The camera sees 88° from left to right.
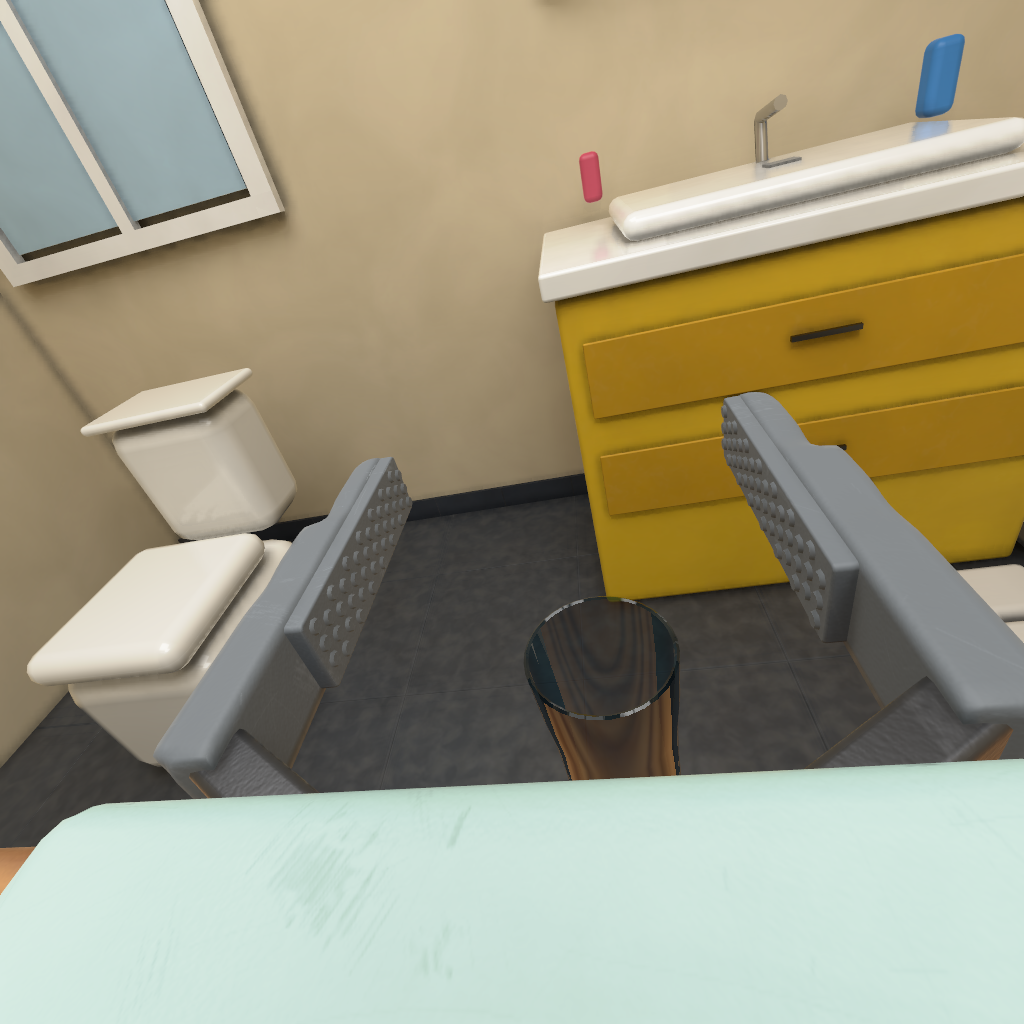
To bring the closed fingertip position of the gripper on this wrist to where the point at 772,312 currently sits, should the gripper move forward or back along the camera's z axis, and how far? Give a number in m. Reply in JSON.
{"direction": "forward", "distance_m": 0.826}

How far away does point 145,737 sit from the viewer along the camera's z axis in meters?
1.186

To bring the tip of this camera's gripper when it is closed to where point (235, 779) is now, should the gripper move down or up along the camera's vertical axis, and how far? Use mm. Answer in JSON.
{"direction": "down", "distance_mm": 49}

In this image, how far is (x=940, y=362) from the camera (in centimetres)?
100.2

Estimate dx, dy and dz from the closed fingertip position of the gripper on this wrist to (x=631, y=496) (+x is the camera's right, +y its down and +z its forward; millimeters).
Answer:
(261, -21, 1071)

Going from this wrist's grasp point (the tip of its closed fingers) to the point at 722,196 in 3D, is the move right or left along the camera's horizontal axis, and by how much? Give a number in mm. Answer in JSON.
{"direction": "right", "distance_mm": 362}

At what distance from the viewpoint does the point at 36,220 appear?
1.463m

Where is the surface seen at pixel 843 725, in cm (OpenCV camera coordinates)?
(64.1, 41.3, 102.4)

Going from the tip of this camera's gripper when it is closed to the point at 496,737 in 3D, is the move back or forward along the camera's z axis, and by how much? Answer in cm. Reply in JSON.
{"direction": "forward", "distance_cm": 104.1}

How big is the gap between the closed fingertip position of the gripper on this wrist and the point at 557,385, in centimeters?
159.2

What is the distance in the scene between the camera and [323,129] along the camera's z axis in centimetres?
133.0

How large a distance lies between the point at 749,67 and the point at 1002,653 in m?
1.621

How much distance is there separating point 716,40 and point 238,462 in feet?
4.830

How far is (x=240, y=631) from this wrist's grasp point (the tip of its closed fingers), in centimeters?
8.0

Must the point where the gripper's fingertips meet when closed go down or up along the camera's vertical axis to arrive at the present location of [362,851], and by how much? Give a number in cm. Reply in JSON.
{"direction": "down", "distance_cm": 4.0}

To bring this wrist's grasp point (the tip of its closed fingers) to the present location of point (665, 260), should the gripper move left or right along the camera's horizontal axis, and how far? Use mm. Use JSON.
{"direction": "right", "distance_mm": 255}

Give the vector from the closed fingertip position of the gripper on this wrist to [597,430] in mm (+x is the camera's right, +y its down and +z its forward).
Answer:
(172, -160, 996)

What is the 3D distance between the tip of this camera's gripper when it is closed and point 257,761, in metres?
0.091

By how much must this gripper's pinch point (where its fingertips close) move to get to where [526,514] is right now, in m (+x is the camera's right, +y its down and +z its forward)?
(0.040, 0.023, 1.730)

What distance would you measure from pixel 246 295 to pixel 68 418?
0.794 m
